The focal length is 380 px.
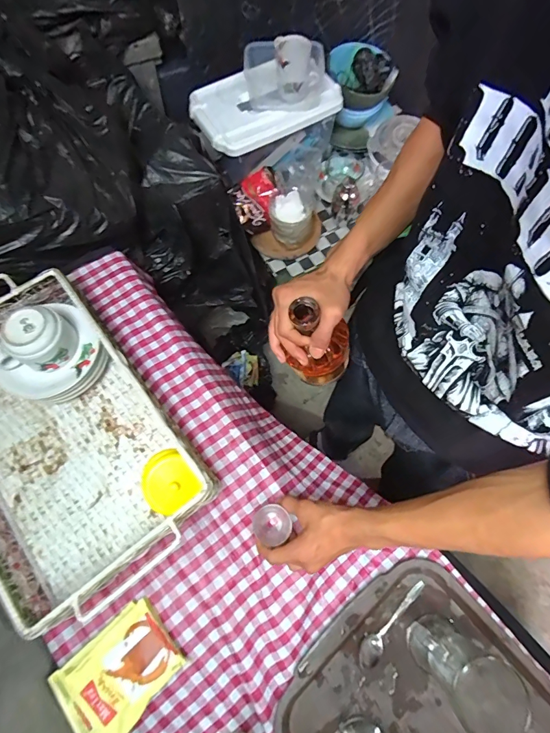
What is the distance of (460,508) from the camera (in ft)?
1.103

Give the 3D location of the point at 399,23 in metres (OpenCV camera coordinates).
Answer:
(0.389, -1.073, 1.168)

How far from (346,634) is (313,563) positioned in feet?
0.444

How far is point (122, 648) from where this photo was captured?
45.3 centimetres

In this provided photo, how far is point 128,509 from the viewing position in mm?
524

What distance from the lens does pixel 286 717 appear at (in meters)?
0.472

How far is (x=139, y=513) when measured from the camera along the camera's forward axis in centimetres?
52.3

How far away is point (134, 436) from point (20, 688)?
0.945ft

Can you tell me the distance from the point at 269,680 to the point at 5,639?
313 millimetres

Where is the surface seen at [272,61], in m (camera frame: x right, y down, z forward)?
(-0.006, -0.798, 0.981)

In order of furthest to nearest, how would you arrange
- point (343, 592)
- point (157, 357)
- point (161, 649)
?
point (157, 357)
point (343, 592)
point (161, 649)

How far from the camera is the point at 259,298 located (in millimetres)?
1217

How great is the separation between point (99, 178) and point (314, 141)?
69.6 centimetres

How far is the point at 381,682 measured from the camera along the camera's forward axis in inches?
19.28

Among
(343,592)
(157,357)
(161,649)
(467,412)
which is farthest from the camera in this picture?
(157,357)

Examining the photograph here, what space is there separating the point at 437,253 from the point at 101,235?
56.0cm

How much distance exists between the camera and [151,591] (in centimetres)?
49.0

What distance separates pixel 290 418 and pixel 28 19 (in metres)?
1.170

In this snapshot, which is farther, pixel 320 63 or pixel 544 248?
pixel 320 63

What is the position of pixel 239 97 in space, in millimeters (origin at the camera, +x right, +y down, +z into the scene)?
(-94, -702, 980)

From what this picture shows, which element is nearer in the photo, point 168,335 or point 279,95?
point 168,335

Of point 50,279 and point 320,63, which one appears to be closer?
point 50,279

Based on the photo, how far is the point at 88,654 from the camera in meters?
0.450
